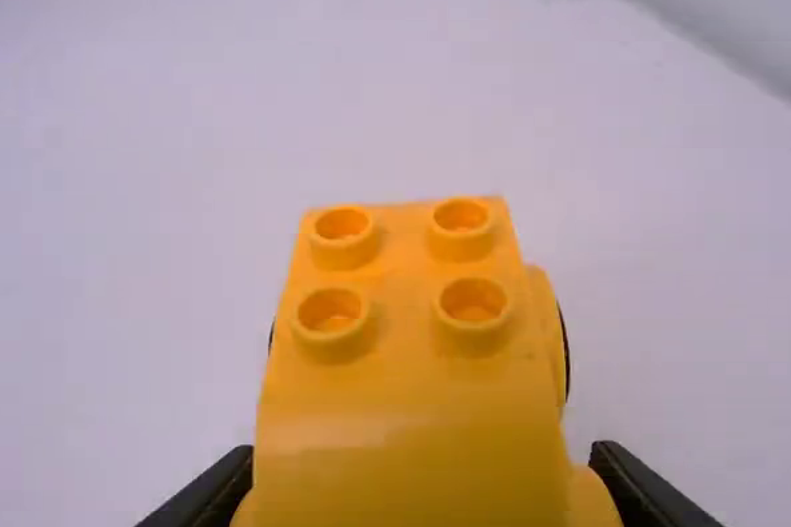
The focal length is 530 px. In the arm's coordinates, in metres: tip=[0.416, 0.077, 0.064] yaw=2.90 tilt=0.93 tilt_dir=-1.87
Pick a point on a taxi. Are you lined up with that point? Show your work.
Taxi: pixel (411, 411)
Going straight down, the gripper lands at: (432, 474)
Offset right in the image ~ -0.006 m
Offset up in the image ~ 0.002 m
Image right, in the arm's axes = (cos(yaw), sin(yaw)) = (cos(2.90), sin(2.90)) = (-0.971, 0.239)
Image up, in the arm's axes = (-sin(yaw), cos(yaw)) = (-0.239, -0.971)
Move = offset right * image right + offset up * image up = -0.006 * (-0.971, 0.239) + 0.002 * (-0.239, -0.971) = (0.005, -0.003) m
Target = tip + move = (0.416, 0.077) + (0.005, -0.003) = (0.421, 0.074) m
Length of the move = sqrt(0.005**2 + (-0.003)**2) = 0.006 m
Lined up (within 0.02 m)? 0.006 < 0.02, so yes
